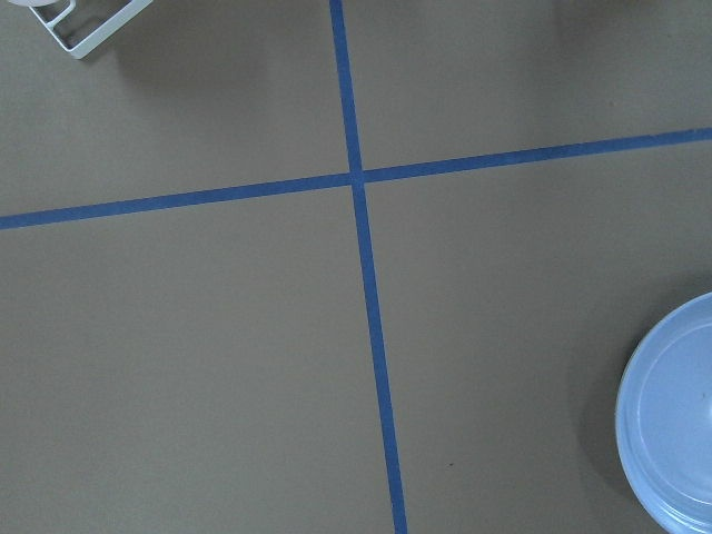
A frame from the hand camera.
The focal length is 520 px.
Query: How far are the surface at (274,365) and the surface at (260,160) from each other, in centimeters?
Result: Approximately 15.8 cm
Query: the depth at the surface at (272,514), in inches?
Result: Approximately 15.5 in
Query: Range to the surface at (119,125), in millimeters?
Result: Approximately 397 mm
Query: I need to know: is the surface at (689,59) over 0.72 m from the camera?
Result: No
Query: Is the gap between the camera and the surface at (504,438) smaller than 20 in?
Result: Yes
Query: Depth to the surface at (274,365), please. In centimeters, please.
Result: Approximately 39.6 cm
